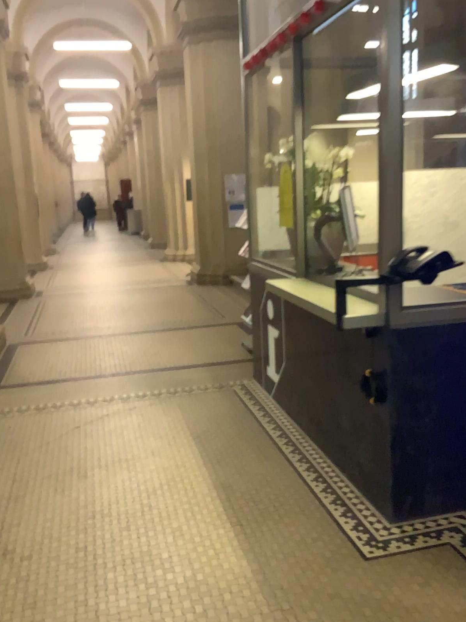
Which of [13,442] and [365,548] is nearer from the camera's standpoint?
[365,548]

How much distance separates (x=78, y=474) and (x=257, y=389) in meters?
1.77

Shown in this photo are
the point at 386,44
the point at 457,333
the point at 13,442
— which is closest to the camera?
the point at 386,44

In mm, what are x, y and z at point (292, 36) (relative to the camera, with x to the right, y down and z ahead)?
(345, -1586, 3617)

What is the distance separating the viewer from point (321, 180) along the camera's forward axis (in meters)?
4.38

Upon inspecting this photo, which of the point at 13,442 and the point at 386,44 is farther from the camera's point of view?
the point at 13,442

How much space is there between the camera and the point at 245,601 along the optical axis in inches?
94.5

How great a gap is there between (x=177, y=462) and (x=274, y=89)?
239 cm

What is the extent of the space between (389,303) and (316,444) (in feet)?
4.37

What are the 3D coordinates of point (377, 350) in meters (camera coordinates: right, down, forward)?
(0.66, 0.18, 2.89)

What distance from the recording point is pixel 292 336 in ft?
13.7

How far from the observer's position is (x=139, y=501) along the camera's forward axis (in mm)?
3206

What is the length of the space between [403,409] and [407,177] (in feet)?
3.38

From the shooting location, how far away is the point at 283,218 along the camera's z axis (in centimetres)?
414

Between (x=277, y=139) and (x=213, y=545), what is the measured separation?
8.23 feet

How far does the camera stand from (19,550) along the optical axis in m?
2.80

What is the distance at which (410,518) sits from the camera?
2.93 meters

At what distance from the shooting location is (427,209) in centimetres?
275

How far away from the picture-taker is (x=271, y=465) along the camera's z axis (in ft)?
11.7

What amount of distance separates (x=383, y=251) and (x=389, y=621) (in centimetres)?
144

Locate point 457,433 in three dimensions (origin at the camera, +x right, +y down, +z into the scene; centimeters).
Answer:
(103, 56, 293)

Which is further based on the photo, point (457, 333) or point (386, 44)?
point (457, 333)

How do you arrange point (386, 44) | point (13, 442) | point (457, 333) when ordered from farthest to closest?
point (13, 442) > point (457, 333) > point (386, 44)
